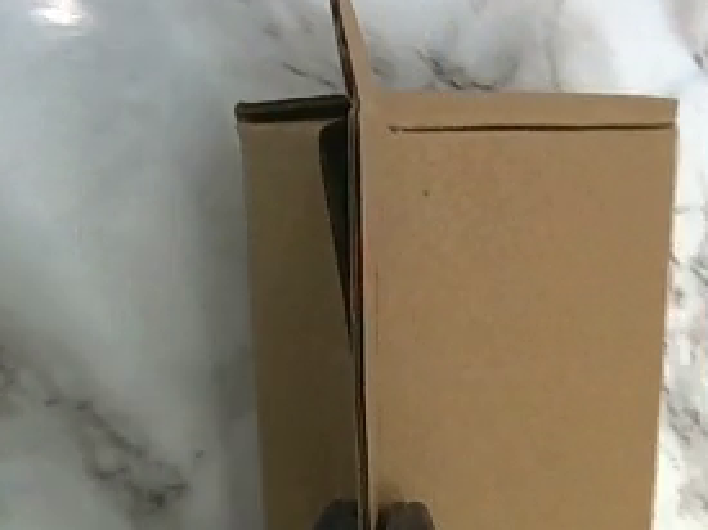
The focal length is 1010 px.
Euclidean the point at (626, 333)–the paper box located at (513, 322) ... 3.0 cm
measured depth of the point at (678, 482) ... 23.5 cm
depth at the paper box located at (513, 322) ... 16.6 cm
